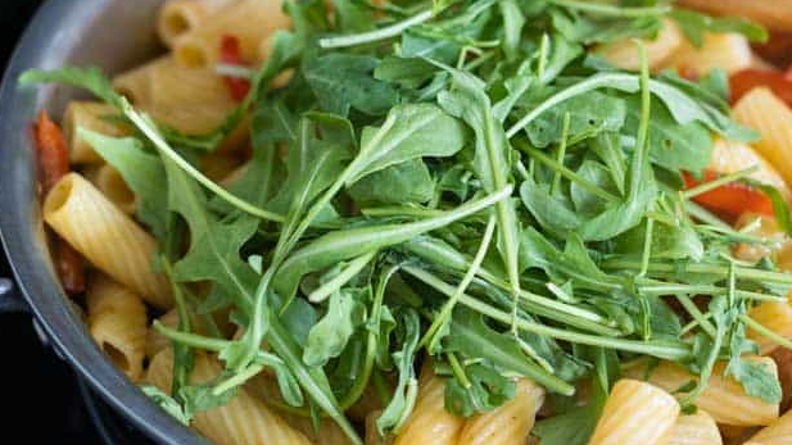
Estimate the real-world distance between the green leafy arugula pile at (x=453, y=200) and the surface at (x=43, y=411).
Around 11.7 cm.
What's the range from the camera to the green leafy arugula pile?
Around 55.6 cm.
Estimate depth: the surface at (x=683, y=30).
Around 63.0 cm.
Depth reading at the surface at (x=315, y=207)?
Around 53.8 cm.
